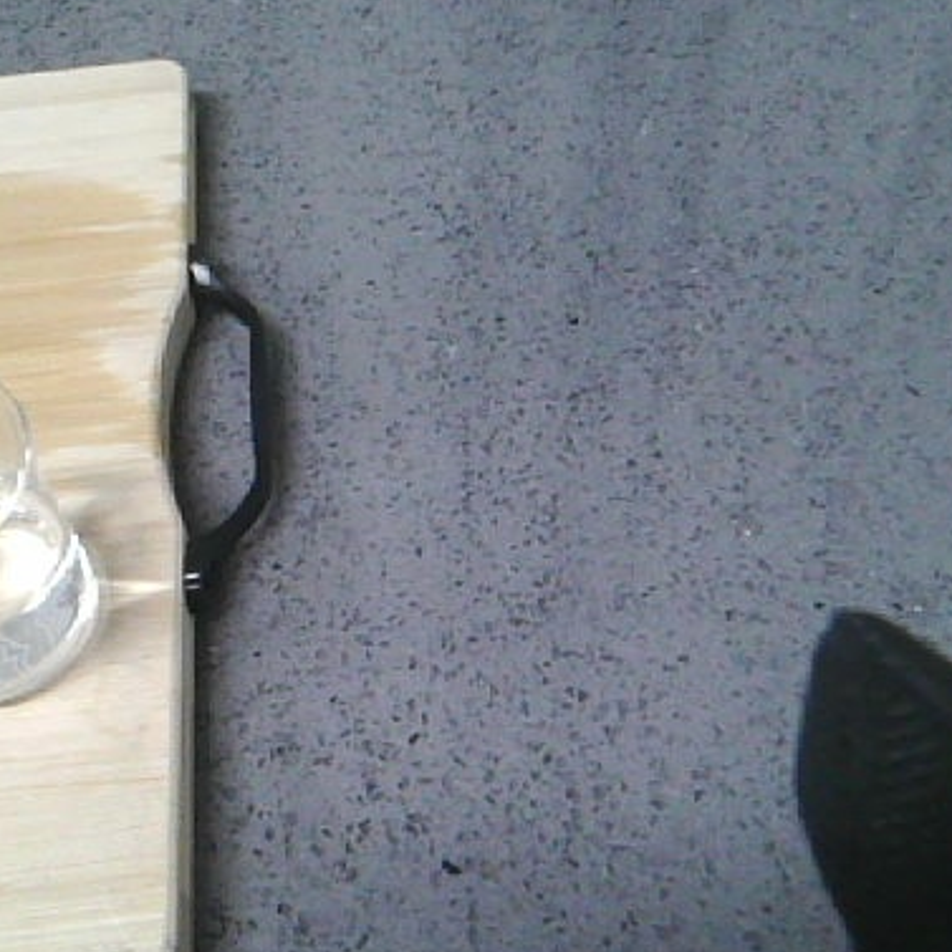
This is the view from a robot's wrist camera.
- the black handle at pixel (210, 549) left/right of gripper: left
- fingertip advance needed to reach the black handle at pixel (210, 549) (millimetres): 161
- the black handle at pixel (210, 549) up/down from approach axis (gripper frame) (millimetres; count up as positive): -71
